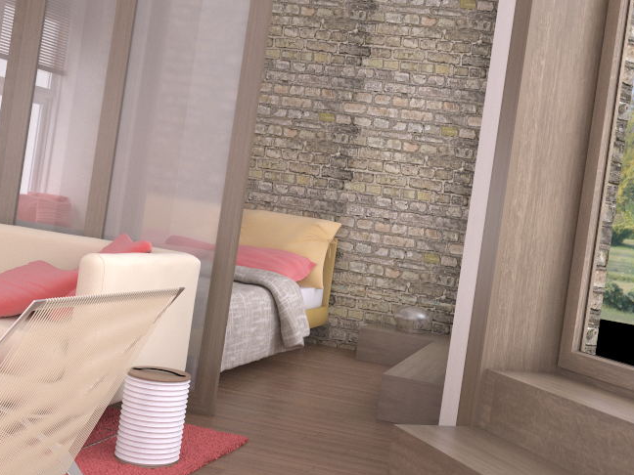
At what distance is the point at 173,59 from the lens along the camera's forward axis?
4244 millimetres

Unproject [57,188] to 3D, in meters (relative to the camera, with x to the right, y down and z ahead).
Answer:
(-1.31, -0.25, 4.46)

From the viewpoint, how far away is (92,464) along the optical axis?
10.3 ft

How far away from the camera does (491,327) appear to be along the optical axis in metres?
3.54

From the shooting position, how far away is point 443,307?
6.67 metres

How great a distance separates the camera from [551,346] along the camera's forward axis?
3669 millimetres

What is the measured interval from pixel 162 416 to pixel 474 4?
4.60 metres

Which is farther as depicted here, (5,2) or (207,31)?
(5,2)

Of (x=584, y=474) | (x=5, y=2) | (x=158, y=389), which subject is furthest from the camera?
(x=5, y=2)

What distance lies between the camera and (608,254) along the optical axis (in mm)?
3486

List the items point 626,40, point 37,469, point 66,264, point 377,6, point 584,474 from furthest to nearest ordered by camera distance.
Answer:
point 377,6
point 66,264
point 626,40
point 584,474
point 37,469

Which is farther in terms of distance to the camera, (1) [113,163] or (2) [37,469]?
(1) [113,163]

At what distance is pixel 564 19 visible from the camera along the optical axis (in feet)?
11.7

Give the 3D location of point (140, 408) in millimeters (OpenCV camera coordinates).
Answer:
(-636, 616, 3190)

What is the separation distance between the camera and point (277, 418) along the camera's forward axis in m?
4.26

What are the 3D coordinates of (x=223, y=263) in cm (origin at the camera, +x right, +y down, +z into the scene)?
(-44, 12, 413)

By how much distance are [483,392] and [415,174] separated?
340 centimetres

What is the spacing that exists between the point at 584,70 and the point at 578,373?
4.21 ft

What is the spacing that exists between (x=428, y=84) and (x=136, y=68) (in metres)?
3.02

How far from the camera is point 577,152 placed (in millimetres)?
3648

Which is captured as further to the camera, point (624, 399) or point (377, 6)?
point (377, 6)

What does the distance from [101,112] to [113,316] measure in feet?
8.07

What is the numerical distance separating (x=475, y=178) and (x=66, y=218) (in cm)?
208
